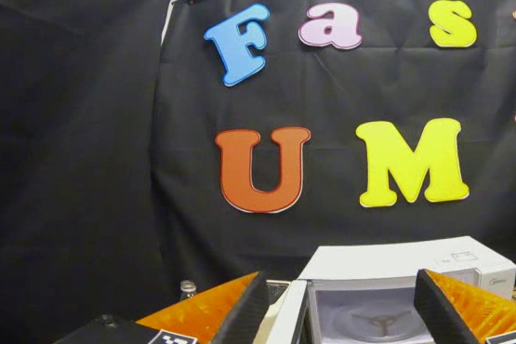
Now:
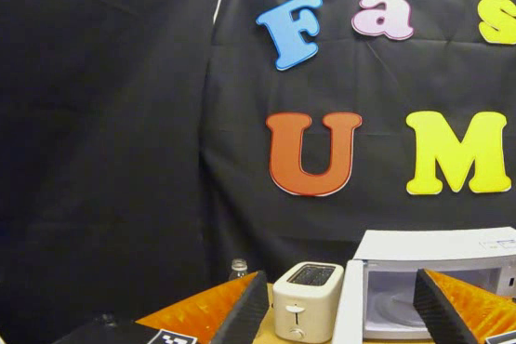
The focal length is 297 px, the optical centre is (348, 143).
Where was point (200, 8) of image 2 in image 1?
[149, 26]
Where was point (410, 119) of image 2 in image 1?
[360, 130]
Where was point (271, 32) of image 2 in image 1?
[219, 46]
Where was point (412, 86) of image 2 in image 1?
[361, 96]
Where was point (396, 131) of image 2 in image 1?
[346, 143]
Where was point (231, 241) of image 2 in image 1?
[189, 260]
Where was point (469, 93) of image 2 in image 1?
[421, 100]
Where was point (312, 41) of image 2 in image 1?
[259, 54]
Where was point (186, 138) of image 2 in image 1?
[138, 158]
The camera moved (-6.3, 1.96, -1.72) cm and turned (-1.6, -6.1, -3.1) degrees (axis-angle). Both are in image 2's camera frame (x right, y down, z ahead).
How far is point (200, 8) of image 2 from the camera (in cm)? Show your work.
In image 1: (149, 26)
Lens distortion: too large to triangulate
Depth by eye: about 96.8 cm
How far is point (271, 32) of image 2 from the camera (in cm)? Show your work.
In image 1: (219, 46)
Lens distortion: too large to triangulate
Depth by eye: about 106.2 cm
